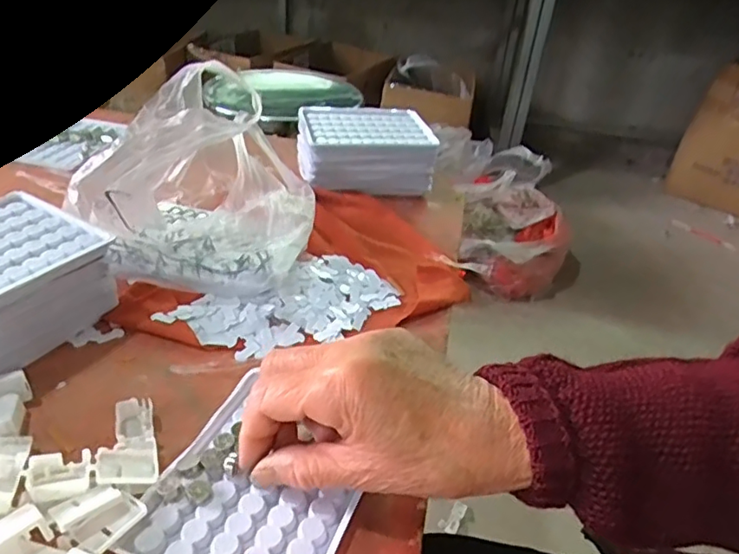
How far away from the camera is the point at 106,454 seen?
0.282 metres

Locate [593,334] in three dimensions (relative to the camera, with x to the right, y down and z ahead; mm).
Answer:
(535, 138, 1382)

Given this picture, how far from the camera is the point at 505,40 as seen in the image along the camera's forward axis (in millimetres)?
2186

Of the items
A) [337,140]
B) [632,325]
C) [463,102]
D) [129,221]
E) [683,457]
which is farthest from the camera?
[463,102]

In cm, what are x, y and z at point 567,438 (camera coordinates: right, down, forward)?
(8.8, 7.2, 25.6)

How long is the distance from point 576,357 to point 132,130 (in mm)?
1247

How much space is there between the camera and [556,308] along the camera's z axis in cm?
140.4

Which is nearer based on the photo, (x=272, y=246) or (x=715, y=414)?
(x=715, y=414)

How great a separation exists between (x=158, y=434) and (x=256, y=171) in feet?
0.823

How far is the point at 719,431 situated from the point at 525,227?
1.172 m

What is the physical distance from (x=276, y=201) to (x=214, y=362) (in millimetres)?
149

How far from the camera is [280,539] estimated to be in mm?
265

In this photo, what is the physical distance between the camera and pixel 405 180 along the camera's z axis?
60.3 cm

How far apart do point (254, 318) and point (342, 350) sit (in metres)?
0.142

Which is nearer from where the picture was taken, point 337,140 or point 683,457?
point 683,457

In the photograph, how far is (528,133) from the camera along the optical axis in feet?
6.924

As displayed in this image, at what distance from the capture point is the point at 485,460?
0.254 meters

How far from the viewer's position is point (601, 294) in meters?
1.425

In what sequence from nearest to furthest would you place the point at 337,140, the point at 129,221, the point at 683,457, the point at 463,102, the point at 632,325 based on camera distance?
the point at 683,457 → the point at 129,221 → the point at 337,140 → the point at 632,325 → the point at 463,102

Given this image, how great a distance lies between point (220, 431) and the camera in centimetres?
30.7

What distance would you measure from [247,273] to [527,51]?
5.268 ft

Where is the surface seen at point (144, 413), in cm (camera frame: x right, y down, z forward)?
(-12.3, 7.5, 31.6)

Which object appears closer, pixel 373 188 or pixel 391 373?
pixel 391 373
